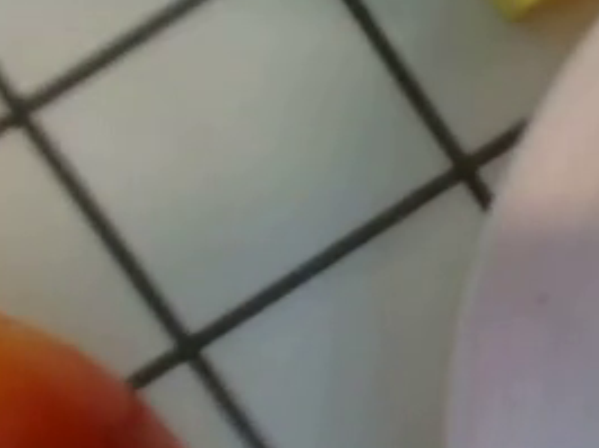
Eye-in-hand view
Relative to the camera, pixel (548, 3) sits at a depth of 0.23 metres.
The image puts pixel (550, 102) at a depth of 0.21 metres.
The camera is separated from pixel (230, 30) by 0.23 metres.
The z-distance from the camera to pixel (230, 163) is 0.23 metres.
